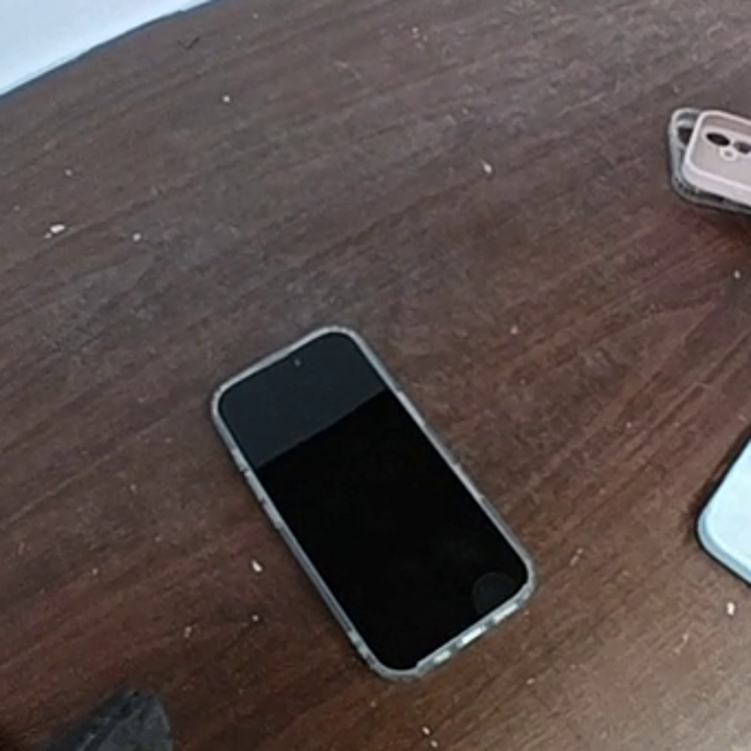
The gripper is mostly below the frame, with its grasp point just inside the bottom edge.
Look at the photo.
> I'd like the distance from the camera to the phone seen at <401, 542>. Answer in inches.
~11.3 in
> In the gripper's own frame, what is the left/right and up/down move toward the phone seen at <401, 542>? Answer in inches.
left 1.0 in, down 3.8 in
